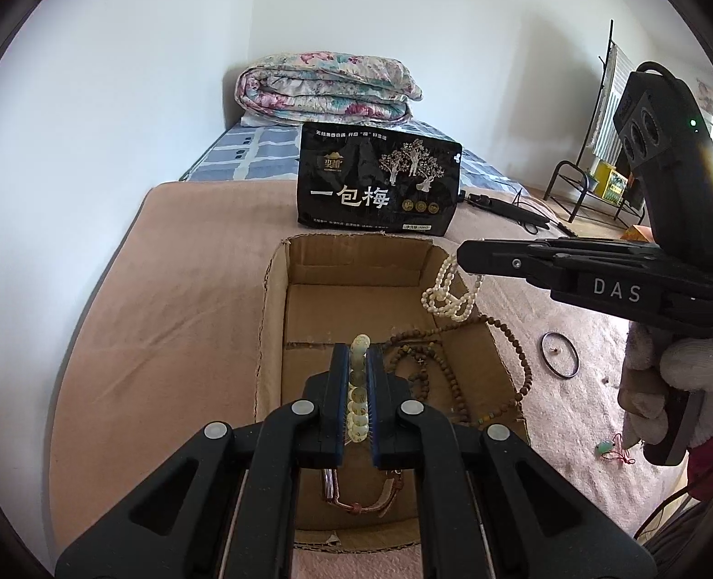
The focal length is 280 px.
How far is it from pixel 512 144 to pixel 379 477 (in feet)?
7.231

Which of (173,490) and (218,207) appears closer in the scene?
(173,490)

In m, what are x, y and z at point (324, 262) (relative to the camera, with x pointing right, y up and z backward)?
(-0.034, 0.029, -0.297)

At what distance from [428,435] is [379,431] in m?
0.015

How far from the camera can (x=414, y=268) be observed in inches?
12.47

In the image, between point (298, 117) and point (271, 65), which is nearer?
point (271, 65)

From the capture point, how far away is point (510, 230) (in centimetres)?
50.4

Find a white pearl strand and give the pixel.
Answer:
(445, 302)

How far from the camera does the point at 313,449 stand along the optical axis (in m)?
0.068

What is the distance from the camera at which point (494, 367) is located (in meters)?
0.200

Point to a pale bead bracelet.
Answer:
(359, 404)

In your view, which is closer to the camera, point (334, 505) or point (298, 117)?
point (334, 505)

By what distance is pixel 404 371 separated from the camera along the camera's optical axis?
0.246 m

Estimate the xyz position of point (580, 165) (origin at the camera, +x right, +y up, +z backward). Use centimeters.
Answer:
(173.1, 93.6, -149.6)

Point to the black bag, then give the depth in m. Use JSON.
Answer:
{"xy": [377, 181], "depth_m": 0.377}

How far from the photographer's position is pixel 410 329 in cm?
27.9

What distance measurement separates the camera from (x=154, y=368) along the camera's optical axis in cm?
20.8

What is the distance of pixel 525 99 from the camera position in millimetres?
1373

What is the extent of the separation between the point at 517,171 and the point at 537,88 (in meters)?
0.719

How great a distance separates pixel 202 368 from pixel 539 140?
2.410 meters
